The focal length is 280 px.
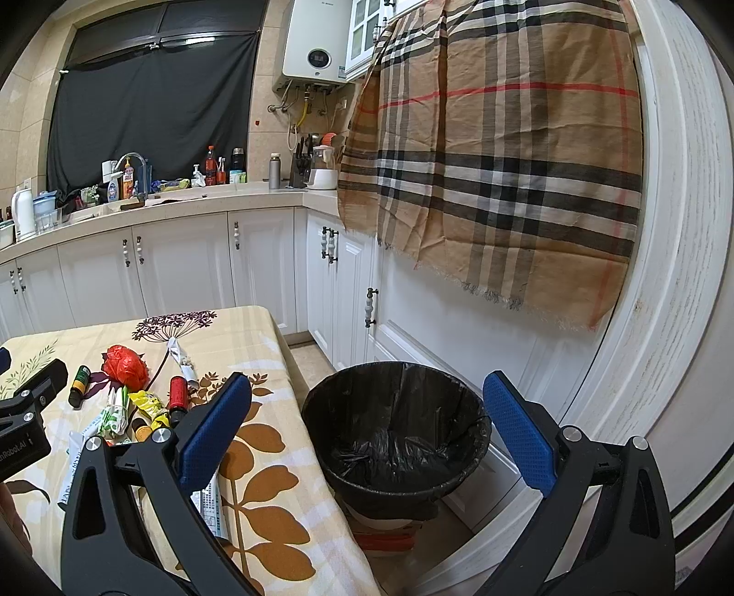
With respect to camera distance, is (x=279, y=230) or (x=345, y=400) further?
(x=279, y=230)

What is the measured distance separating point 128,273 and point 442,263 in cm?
120.9

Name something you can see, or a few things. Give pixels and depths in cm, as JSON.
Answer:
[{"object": "black-lined trash bin", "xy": [396, 435], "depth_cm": 46.1}, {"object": "plaid cloth", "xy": [496, 160], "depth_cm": 33.0}]

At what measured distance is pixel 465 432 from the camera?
1.313ft

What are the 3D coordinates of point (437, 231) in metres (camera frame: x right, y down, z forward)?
(0.116, -0.109, 0.461)

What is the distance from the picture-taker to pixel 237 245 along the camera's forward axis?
108.3 centimetres

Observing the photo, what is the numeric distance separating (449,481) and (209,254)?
116.1 cm

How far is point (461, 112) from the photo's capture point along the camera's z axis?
1.151 ft

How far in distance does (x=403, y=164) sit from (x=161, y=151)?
1.567 meters

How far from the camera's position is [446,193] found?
1.405 ft

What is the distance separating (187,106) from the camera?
3.745ft

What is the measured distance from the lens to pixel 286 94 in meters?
1.299

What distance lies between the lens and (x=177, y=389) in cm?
25.7

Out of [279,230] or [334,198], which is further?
[279,230]

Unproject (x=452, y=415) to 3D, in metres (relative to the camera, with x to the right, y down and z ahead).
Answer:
(0.146, 0.209, 0.446)

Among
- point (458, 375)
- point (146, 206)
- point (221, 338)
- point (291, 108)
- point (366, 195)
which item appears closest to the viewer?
point (221, 338)

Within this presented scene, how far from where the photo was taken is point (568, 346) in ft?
1.067

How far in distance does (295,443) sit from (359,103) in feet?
2.207
